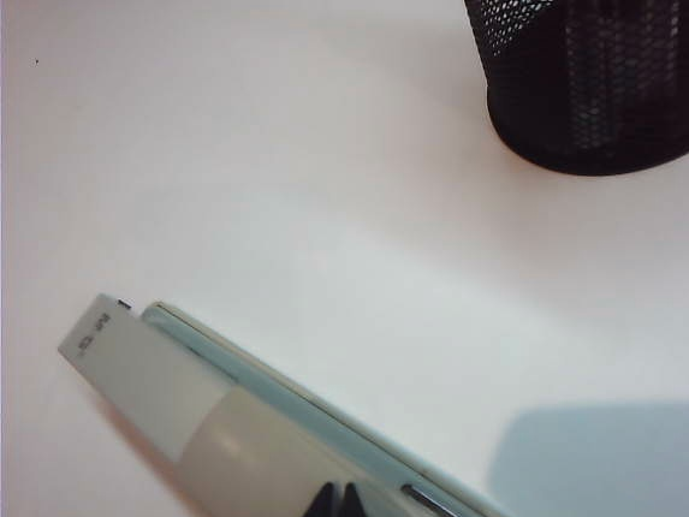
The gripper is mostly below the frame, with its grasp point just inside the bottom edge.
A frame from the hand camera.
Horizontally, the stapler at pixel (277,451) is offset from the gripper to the left.
